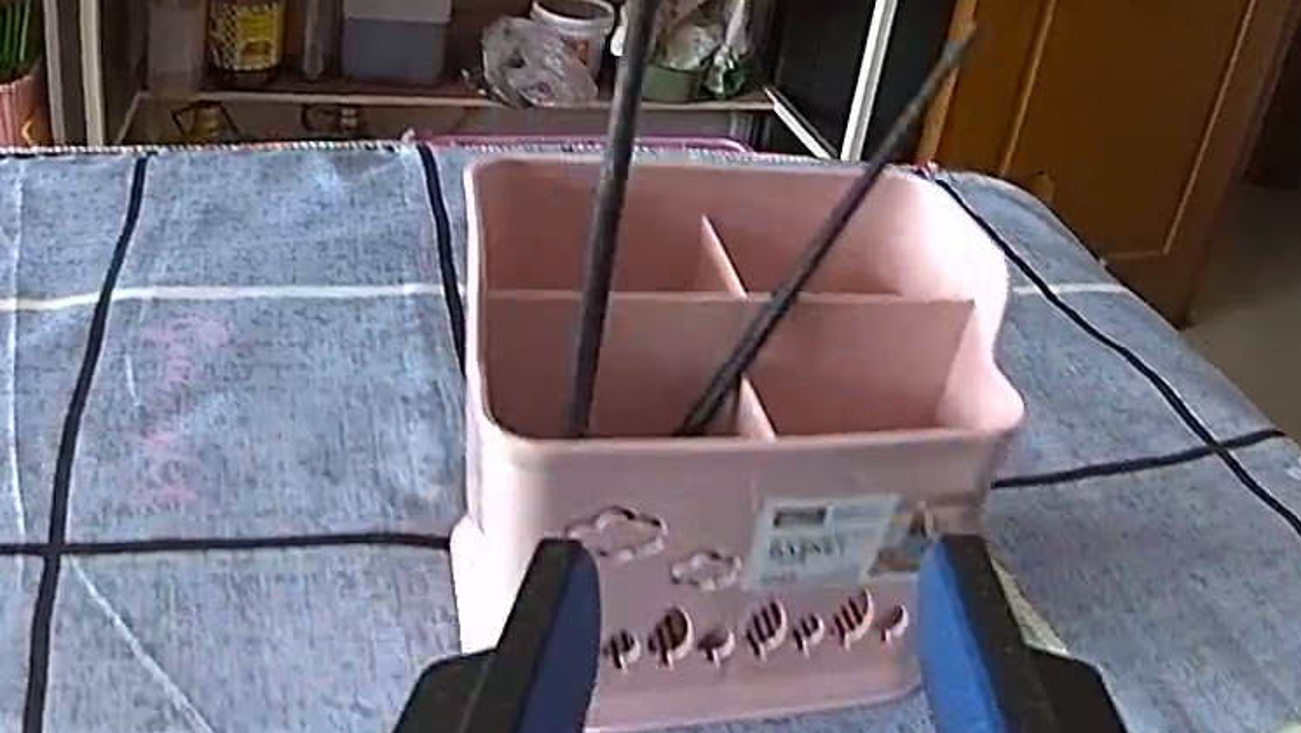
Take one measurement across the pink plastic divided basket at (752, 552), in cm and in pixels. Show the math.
Physical size ≈ 16.9 cm
Edge pixels: (726, 720), (751, 164)
Size in pixels = sqrt((751 - 726)^2 + (720 - 164)^2) = 557 px
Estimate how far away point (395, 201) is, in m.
0.530
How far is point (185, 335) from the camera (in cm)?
40.8
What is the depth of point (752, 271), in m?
0.334
